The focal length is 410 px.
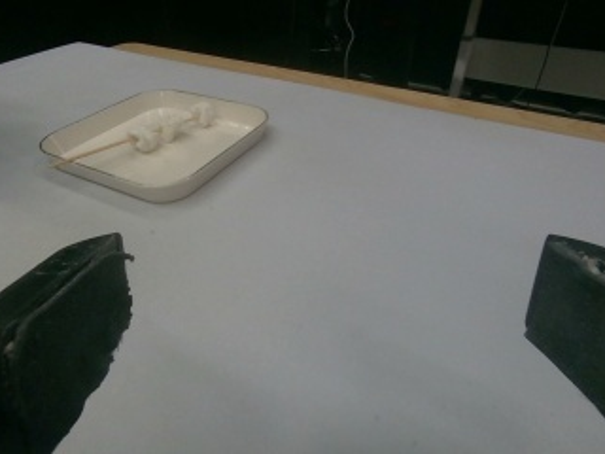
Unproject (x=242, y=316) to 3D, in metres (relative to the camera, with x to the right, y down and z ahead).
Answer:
(-0.031, 0.046, 0.208)

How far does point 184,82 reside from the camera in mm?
484

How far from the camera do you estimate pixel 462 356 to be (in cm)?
19.2

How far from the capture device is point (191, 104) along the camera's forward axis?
40.3cm

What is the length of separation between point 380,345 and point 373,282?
4.0 centimetres

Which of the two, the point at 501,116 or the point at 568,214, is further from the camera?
the point at 501,116

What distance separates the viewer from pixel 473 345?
0.20 metres

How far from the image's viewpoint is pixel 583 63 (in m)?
1.42

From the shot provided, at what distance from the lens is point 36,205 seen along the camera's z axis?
0.927 ft

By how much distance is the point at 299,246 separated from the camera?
9.86 inches

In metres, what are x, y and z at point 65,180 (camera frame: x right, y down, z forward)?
(-0.184, -0.036, 0.309)

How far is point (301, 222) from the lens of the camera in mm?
271

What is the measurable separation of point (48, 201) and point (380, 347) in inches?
9.83

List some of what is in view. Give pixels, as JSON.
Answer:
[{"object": "tray", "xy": [207, 161]}]

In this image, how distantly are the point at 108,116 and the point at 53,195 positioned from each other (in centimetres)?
11.5

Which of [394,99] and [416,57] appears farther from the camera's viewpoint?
[416,57]

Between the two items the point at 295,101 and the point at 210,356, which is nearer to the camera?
the point at 210,356

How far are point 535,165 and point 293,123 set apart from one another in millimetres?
207
